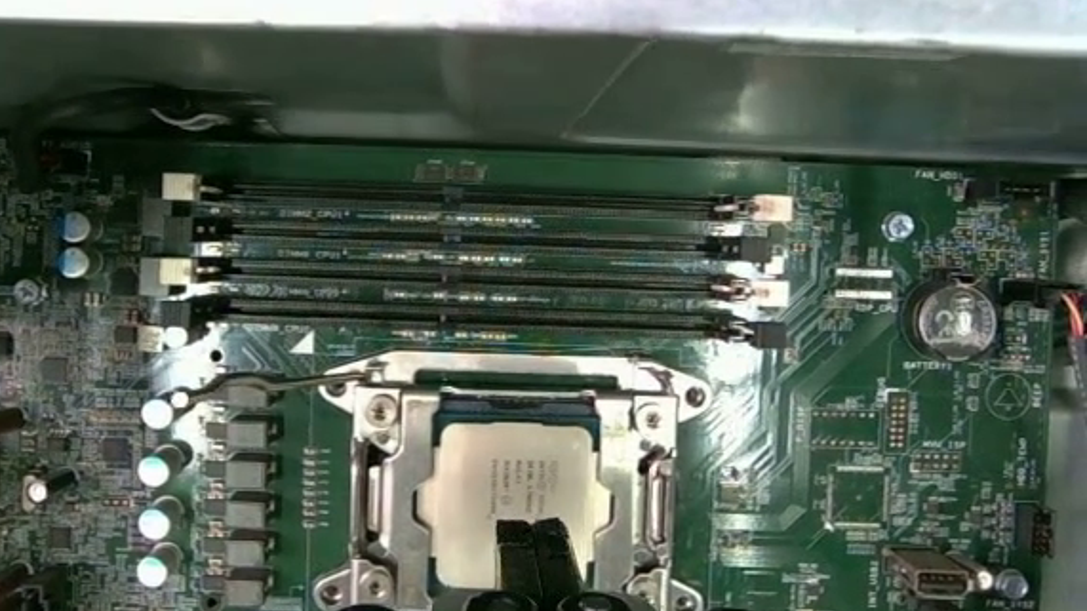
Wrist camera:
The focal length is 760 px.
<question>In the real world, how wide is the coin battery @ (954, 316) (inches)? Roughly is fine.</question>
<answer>1 in</answer>
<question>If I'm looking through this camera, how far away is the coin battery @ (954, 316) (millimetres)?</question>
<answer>193 mm</answer>
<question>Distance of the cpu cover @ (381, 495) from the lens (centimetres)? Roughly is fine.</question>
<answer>19 cm</answer>
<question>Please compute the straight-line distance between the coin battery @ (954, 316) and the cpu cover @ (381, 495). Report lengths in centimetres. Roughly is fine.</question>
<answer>15 cm</answer>
